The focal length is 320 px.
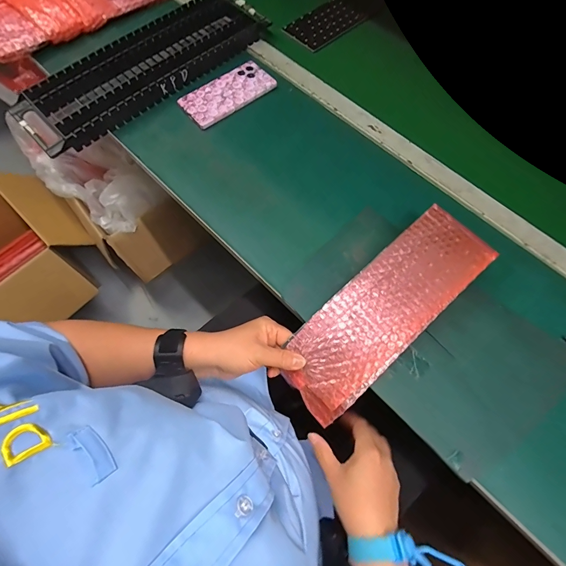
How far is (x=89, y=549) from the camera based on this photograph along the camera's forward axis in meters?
0.165

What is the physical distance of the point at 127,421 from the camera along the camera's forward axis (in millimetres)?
215

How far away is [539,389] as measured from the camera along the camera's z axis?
38.9 centimetres

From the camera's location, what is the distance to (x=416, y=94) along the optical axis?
2.513 ft

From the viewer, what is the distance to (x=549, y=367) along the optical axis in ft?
1.304

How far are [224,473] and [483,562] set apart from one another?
2.055 feet

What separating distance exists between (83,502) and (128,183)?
0.813 metres

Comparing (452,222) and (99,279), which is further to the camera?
(99,279)

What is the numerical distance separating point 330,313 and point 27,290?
1021mm

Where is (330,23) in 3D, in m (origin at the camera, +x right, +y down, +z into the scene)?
(0.099, -0.537, 0.641)

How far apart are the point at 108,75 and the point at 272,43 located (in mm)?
314

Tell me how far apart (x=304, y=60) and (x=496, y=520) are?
3.041ft

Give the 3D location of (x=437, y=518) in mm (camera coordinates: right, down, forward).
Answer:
(290, 440, 619)

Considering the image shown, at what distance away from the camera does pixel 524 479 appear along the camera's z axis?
14.14 inches

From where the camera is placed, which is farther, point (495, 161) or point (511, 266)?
point (495, 161)

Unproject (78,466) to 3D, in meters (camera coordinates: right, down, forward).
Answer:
(-0.115, 0.103, 0.185)

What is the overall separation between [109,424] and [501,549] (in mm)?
698

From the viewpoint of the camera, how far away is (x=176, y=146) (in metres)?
0.508

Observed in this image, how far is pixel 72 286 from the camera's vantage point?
107.6 cm

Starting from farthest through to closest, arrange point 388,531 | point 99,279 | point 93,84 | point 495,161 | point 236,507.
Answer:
point 99,279 > point 495,161 > point 93,84 > point 388,531 > point 236,507

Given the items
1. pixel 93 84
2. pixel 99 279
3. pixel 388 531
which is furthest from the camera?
pixel 99 279

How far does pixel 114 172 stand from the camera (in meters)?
0.971
